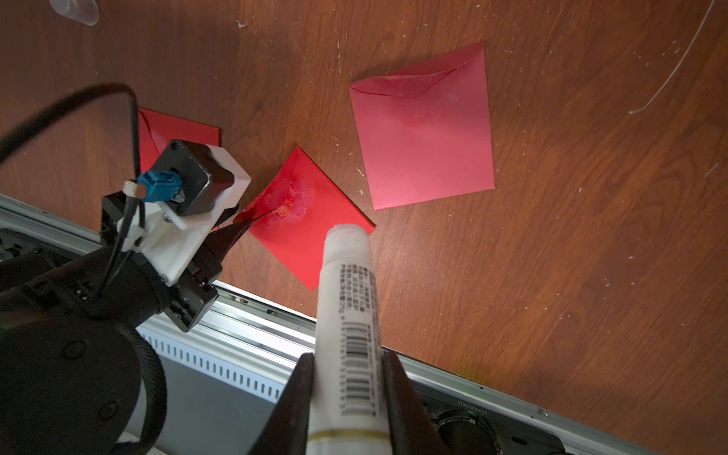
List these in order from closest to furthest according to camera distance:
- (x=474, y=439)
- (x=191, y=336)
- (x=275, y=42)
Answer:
(x=474, y=439) → (x=275, y=42) → (x=191, y=336)

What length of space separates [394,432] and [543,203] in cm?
22.0

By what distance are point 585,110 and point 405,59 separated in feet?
0.460

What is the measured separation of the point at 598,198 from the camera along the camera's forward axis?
20.5cm

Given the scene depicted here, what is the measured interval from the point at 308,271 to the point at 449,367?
185 mm

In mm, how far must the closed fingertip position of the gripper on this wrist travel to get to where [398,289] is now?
179

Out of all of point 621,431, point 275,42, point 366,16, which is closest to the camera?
point 366,16

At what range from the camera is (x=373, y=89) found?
8.54 inches

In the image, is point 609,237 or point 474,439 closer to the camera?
point 474,439

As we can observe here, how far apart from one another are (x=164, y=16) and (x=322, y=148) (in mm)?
189

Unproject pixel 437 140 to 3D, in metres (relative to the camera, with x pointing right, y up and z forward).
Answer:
(0.072, 0.067, 0.217)

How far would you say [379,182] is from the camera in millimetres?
238

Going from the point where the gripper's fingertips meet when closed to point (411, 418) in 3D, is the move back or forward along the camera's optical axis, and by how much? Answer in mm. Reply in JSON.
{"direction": "back", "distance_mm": 30}

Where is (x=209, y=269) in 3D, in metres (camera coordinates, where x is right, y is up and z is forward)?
(-0.121, -0.036, 0.216)

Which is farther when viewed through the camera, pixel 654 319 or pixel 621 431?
pixel 621 431

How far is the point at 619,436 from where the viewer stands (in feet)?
0.857

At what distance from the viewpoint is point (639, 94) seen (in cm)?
18.2

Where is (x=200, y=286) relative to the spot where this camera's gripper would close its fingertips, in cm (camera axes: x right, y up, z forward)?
(-12.2, 0.5, 10.7)

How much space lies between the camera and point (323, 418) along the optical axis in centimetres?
7.1

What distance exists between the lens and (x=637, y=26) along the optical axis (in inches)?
6.81

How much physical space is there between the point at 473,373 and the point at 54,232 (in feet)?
1.872

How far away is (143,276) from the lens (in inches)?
7.10

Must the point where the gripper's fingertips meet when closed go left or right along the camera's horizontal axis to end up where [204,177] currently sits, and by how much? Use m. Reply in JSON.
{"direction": "left", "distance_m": 0.093}

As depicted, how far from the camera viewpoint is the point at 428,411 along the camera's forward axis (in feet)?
0.212

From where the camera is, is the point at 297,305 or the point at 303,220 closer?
the point at 303,220

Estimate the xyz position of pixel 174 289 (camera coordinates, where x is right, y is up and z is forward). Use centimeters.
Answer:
(-13.4, -4.6, 19.2)

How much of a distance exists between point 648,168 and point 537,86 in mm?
102
